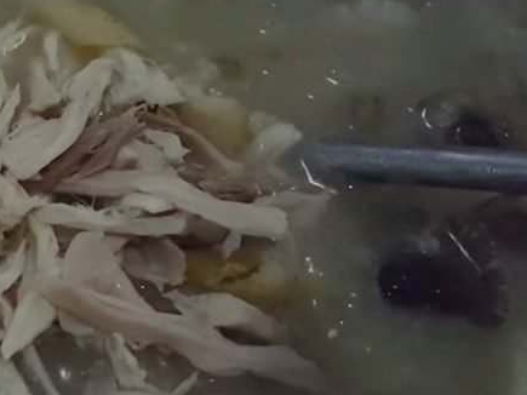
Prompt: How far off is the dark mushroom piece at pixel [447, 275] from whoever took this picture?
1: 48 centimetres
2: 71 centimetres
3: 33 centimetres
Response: 1

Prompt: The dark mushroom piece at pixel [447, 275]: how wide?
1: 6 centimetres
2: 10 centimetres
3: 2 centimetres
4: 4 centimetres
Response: 3

